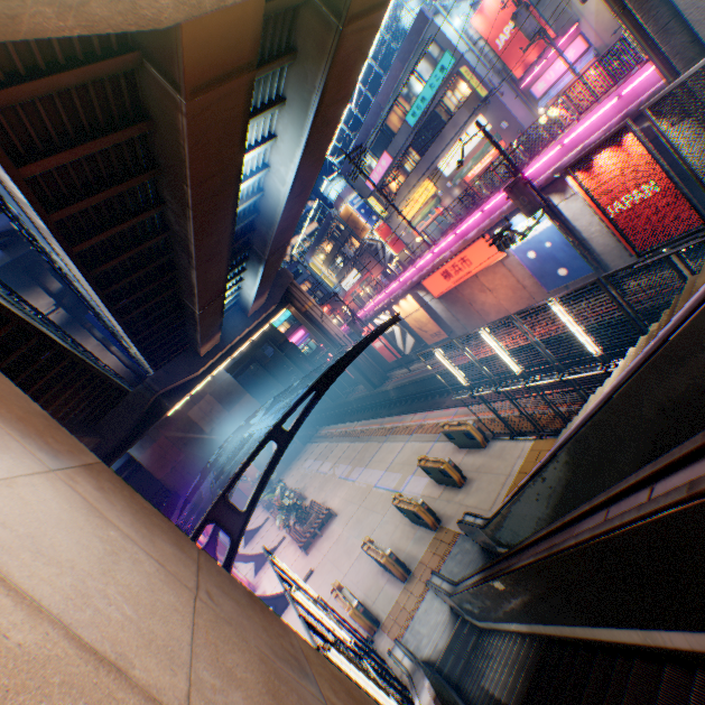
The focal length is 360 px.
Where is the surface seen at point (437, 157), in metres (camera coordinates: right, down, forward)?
(7.15, -16.42, 30.31)

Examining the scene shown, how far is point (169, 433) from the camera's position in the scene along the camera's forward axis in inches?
1466

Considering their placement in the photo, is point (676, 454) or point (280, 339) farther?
point (280, 339)

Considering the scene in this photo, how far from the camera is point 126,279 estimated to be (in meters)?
14.5

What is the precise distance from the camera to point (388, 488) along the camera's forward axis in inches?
740

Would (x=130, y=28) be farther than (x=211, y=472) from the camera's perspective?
No

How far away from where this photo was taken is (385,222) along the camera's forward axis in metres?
41.4

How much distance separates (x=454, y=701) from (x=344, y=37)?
1606 cm

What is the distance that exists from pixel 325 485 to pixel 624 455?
24.0 meters

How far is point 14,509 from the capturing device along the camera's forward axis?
189 centimetres

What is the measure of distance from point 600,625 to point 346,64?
14.8m

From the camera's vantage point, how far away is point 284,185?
16.5 meters

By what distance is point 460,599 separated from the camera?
27.2 ft

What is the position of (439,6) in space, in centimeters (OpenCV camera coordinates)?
(587, -2336, 2429)

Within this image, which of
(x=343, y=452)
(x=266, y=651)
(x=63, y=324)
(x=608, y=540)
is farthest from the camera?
(x=63, y=324)

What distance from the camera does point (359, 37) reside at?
36.2ft

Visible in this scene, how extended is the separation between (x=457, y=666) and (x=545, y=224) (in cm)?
1708

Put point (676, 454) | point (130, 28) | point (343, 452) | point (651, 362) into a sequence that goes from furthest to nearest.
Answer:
1. point (343, 452)
2. point (130, 28)
3. point (651, 362)
4. point (676, 454)

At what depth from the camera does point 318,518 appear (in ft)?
68.9

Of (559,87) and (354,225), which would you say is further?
(354,225)

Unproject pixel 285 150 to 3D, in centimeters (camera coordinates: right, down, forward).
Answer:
(-280, -835, 1485)

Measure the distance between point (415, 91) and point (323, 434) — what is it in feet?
108

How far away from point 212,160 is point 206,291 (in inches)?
371
